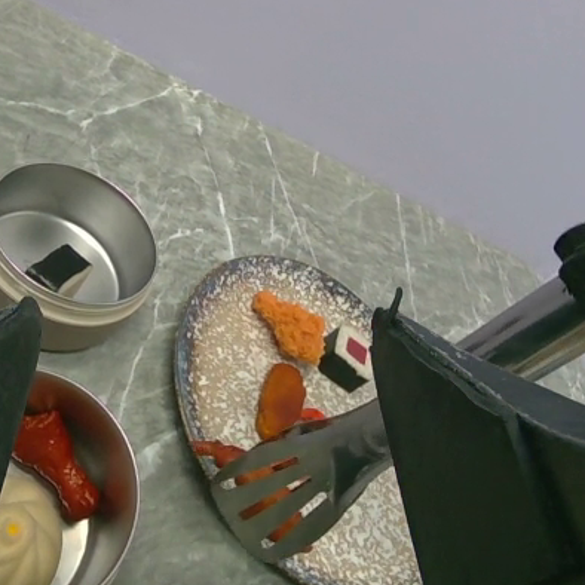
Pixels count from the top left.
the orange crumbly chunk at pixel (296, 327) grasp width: 4 centimeters
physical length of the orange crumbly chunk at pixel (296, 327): 5 centimeters
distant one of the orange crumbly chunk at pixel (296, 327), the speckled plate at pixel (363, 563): The orange crumbly chunk
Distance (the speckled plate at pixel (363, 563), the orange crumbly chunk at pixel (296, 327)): 17 centimeters
